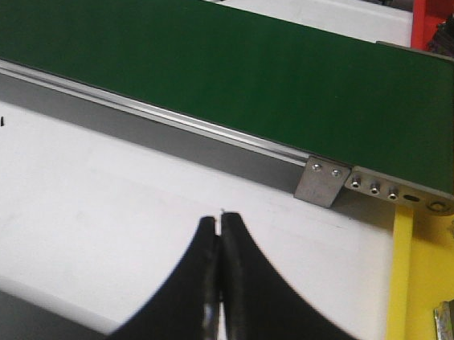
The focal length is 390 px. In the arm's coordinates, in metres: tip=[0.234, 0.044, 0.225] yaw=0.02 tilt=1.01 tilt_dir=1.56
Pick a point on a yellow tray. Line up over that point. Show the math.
Yellow tray: pixel (432, 269)
Where the gripper would land: below the picture
Gap right in the picture: about 0.181 m
Gap up in the picture: about 0.066 m
Picture right, in the arm's axes = (cos(yaw), sin(yaw)) = (cos(0.02), sin(0.02)) = (1.000, 0.020)
Picture up, in the arm's axes = (-sin(yaw), cos(yaw)) = (-0.020, 1.000)
Move = gap right * picture right + gap up * picture up = 0.181 * (1.000, 0.020) + 0.066 * (-0.020, 1.000) = (0.180, 0.070) m
New position = tip + move = (0.234, 0.044) + (0.180, 0.070) = (0.414, 0.114) m
Distance to move = sqrt(0.180^2 + 0.070^2) = 0.193 m
Lined up to begin with (within 0.02 m)? 0.193 >= 0.02, so no
